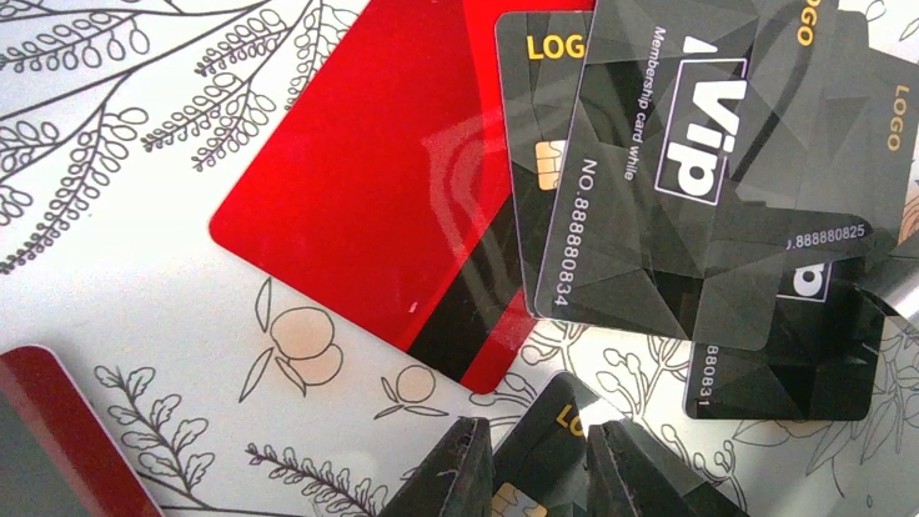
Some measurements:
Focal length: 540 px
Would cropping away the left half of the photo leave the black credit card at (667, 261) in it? yes
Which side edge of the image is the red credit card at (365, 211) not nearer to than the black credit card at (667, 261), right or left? right
